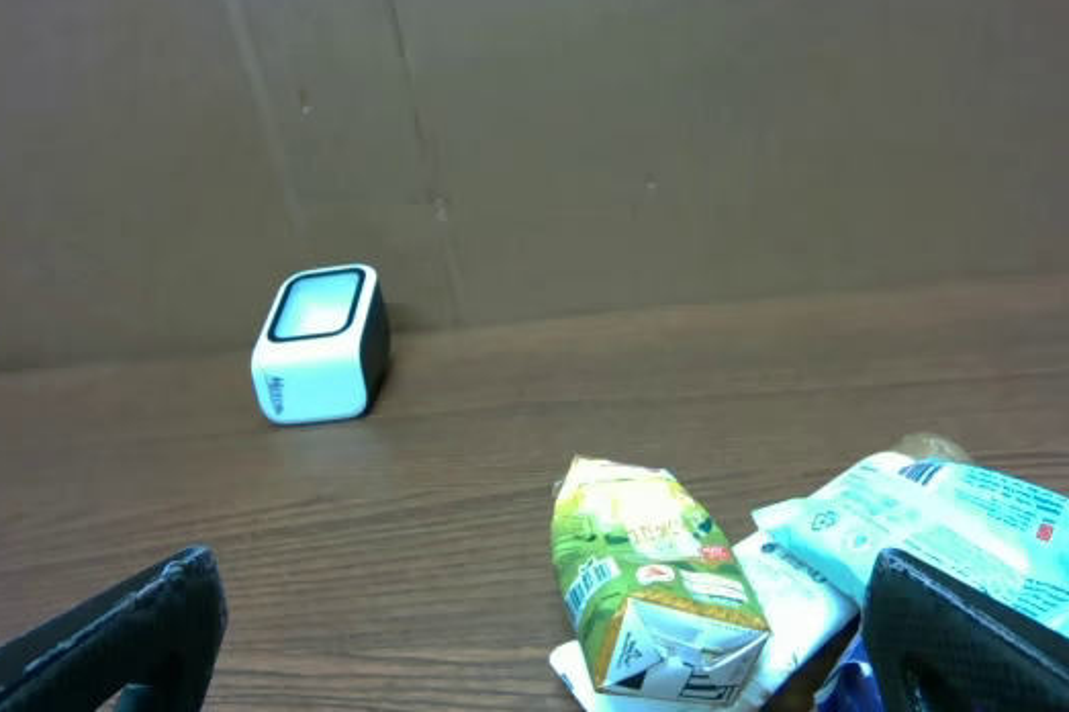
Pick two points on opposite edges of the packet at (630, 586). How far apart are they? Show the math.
Real span ≈ 7.0 cm
Endpoints: (566, 608), (731, 554)
Span in pixels = √((731 - 566)² + (608 - 554)²) = 174 px
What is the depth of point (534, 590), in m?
0.338
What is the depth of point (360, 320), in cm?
52.8
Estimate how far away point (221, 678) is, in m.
0.317
